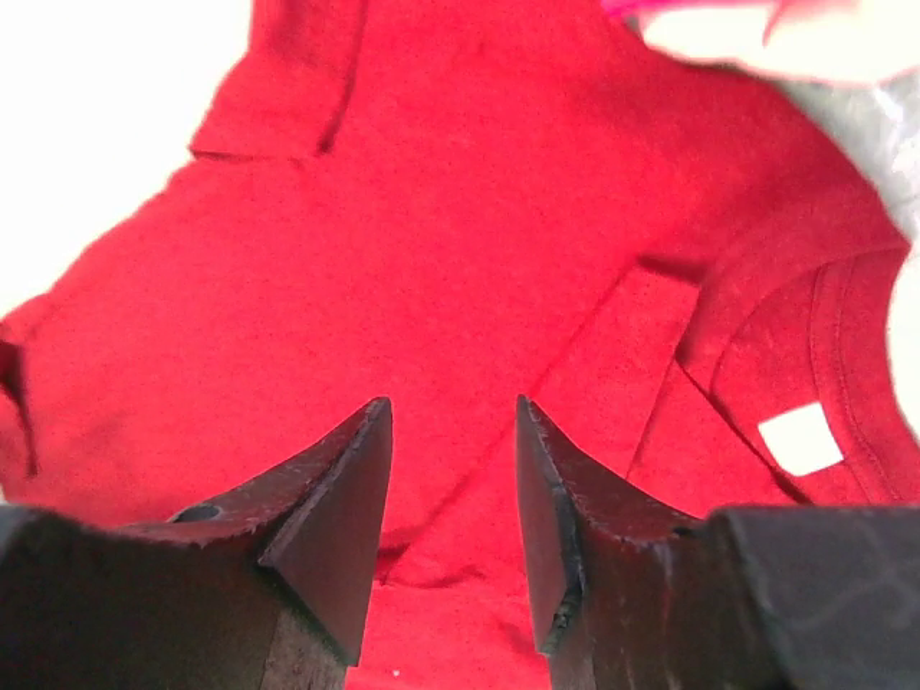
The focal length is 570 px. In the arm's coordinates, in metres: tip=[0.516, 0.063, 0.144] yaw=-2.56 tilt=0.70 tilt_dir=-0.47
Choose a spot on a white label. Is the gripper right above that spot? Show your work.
White label: at (802, 446)
Going straight down, the gripper lands at: (568, 312)
Error right in the picture ≈ 0.102 m
Error up in the picture ≈ -0.048 m
Picture right, in the arm's axes = (cos(yaw), sin(yaw)) = (cos(-2.56), sin(-2.56)) = (-0.836, -0.549)
Picture up, in the arm's axes = (-sin(yaw), cos(yaw)) = (0.549, -0.836)
Move = error right · picture right + error up · picture up = 0.102 · (-0.836, -0.549) + (-0.048) · (0.549, -0.836) = (-0.112, -0.016) m
Target = tip + move = (0.516, 0.063) + (-0.112, -0.016) = (0.404, 0.047) m
Distance to move = √((-0.112)² + (-0.016)²) = 0.113 m
Lined up (within 0.02 m)? 0.113 ≥ 0.02, so no
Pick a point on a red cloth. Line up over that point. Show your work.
Red cloth: at (557, 214)
Going straight down, the gripper lands at: (568, 312)
Error right in the picture ≈ -0.007 m
Error up in the picture ≈ 0.044 m
Picture right, in the arm's axes = (cos(yaw), sin(yaw)) = (cos(-2.56), sin(-2.56)) = (-0.836, -0.549)
Picture up, in the arm's axes = (-sin(yaw), cos(yaw)) = (0.549, -0.836)
Move = error right · picture right + error up · picture up = -0.007 · (-0.836, -0.549) + 0.044 · (0.549, -0.836) = (0.030, -0.033) m
Target = tip + move = (0.516, 0.063) + (0.030, -0.033) = (0.546, 0.030) m
Distance to move = √(0.030² + (-0.033)²) = 0.045 m
Lined up before moving (within 0.02 m)? 0.045 ≥ 0.02, so no
